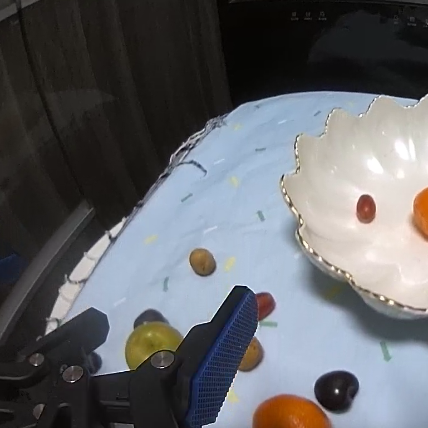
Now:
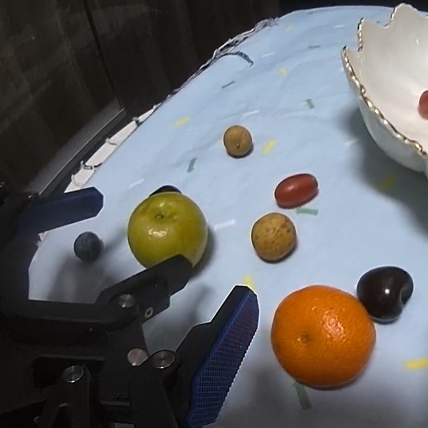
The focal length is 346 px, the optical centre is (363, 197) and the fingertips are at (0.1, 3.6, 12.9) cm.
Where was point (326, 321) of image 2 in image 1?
[291, 423]
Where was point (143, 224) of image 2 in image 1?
[139, 354]
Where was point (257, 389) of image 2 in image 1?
out of view
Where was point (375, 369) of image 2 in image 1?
out of view
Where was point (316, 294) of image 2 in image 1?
[280, 403]
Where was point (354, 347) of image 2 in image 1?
out of view
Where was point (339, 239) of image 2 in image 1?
[297, 348]
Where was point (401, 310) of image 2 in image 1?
[350, 404]
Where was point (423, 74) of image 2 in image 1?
[361, 175]
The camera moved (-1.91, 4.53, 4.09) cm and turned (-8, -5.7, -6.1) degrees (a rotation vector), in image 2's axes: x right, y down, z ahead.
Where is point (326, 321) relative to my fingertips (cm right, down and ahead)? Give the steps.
Same point in image 1: (291, 423)
Lens distortion: too large to triangulate
Estimated depth ≈ 13.2 cm
Right of the camera ≈ -1.5 cm
Down from the camera ≈ 5.0 cm
From the fingertips = (right, down, depth) − fingertips = (-1.5, 5.0, 13.2) − (0.1, 3.6, 12.9) = (-1.6, 1.4, 0.3) cm
Between the fingers? maybe
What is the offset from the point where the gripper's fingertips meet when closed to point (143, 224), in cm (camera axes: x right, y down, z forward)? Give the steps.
Same point in image 1: (139, 354)
Lens distortion: too large to triangulate
Estimated depth ≈ 15.4 cm
Right of the camera ≈ -11.5 cm
Down from the camera ≈ 1.4 cm
From the fingertips = (right, down, depth) − fingertips = (-11.5, 1.4, 15.4) − (0.1, 3.6, 12.9) = (-11.6, -2.2, 2.5) cm
Between the fingers? no
